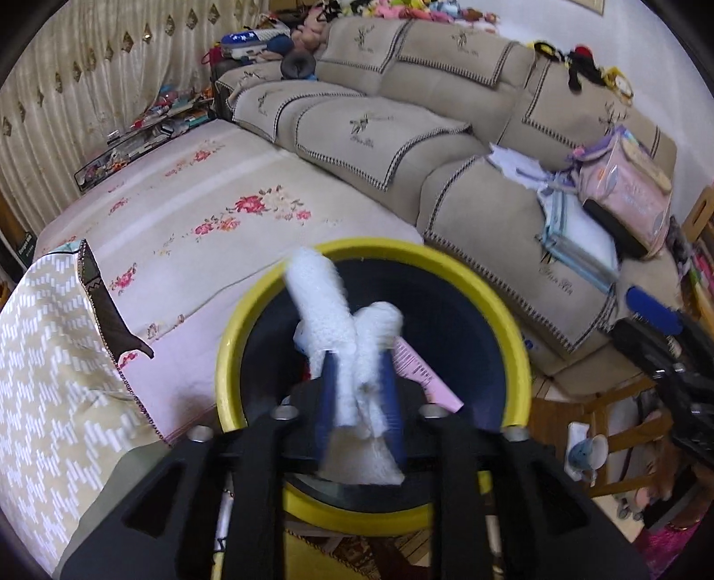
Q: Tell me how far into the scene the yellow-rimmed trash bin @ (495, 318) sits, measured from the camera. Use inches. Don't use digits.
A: Eight inches
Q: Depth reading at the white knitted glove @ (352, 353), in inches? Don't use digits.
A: Five inches
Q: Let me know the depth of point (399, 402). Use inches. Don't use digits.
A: Three inches
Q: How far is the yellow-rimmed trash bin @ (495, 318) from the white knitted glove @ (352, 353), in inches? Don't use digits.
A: Six inches
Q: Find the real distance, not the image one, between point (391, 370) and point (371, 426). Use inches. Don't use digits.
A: One inch
